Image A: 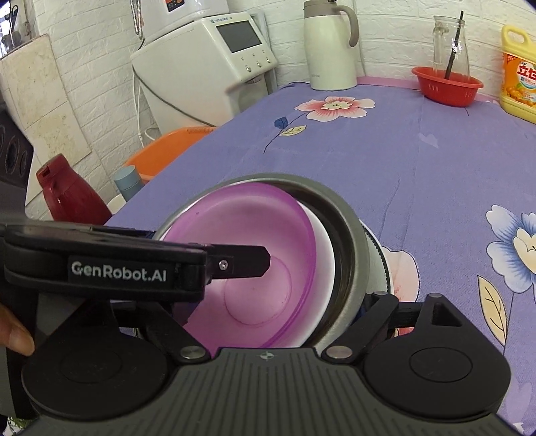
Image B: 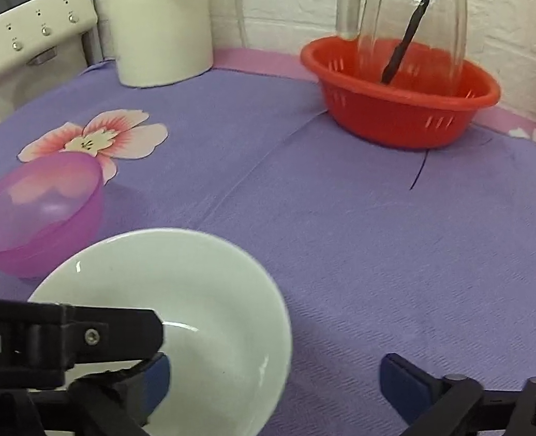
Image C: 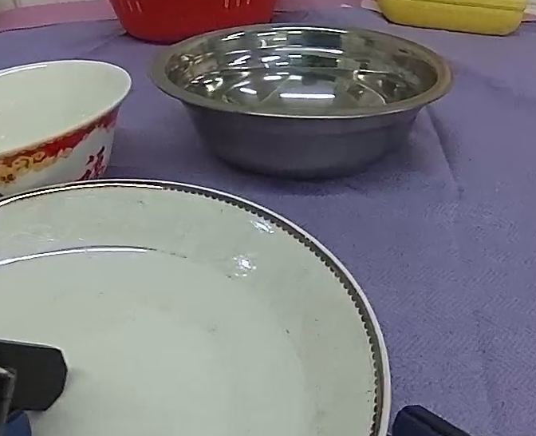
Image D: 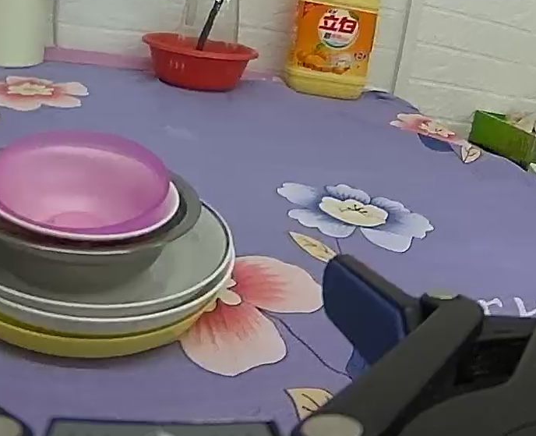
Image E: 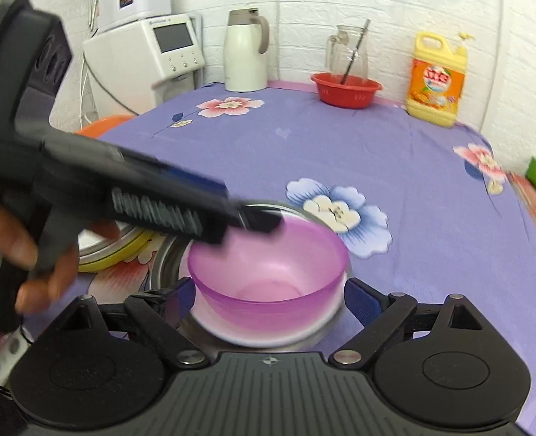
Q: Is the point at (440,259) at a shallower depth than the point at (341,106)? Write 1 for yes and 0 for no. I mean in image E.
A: 1
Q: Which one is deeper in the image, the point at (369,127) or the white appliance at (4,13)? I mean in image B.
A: The white appliance at (4,13), it's more distant.
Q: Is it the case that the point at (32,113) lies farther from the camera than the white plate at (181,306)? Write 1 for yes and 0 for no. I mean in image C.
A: 1
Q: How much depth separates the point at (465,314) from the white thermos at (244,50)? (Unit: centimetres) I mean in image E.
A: The white thermos at (244,50) sits 57.2 centimeters further back.
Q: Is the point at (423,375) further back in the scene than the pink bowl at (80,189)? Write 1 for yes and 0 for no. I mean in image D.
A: 0
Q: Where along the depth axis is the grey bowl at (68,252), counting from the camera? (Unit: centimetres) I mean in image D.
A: Its depth is about 26.2 centimeters.
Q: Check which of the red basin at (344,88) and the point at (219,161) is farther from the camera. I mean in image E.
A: The red basin at (344,88) sits farther back.
